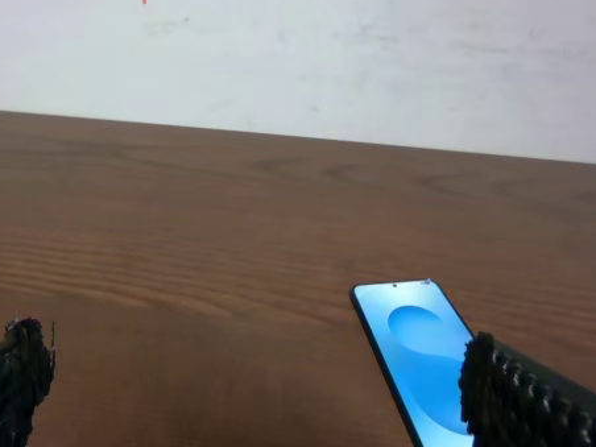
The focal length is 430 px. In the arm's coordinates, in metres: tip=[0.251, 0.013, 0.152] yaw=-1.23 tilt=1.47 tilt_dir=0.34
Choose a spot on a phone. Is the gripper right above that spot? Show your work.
Phone: at (418, 334)
Where the gripper would land: below the image
Gap right in the image ~ 0.126 m
Gap up in the image ~ 0.151 m
Image right, in the arm's axes = (cos(yaw), sin(yaw)) = (cos(-1.23), sin(-1.23)) = (0.334, -0.942)
Image up, in the arm's axes = (-sin(yaw), cos(yaw)) = (0.942, 0.334)
Move = gap right * image right + gap up * image up = 0.126 * (0.334, -0.942) + 0.151 * (0.942, 0.334) = (0.184, -0.068) m
Goal = tip + move = (0.251, 0.013) + (0.184, -0.068) = (0.435, -0.055) m
Length of the move = sqrt(0.184**2 + (-0.068)**2) = 0.196 m
Lined up (within 0.02 m)? 0.196 >= 0.02, so no
